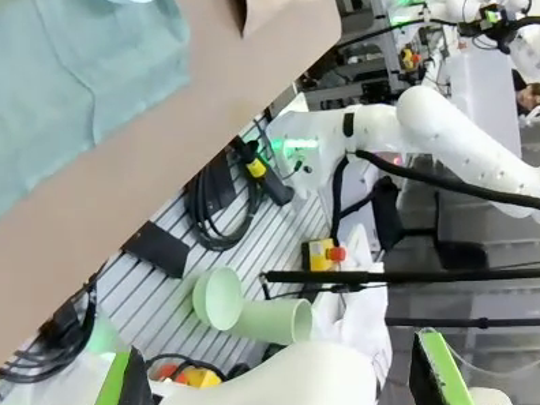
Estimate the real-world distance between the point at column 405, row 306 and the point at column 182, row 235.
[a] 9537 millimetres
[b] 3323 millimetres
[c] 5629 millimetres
b
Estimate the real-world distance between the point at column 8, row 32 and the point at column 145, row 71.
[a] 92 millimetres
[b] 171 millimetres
b
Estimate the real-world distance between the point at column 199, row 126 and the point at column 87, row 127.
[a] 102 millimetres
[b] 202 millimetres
b
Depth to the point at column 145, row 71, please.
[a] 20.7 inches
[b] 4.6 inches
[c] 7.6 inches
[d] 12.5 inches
a
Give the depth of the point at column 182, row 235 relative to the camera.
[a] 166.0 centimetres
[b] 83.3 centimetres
b
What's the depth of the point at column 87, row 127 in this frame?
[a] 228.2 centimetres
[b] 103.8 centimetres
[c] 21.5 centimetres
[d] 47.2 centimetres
d
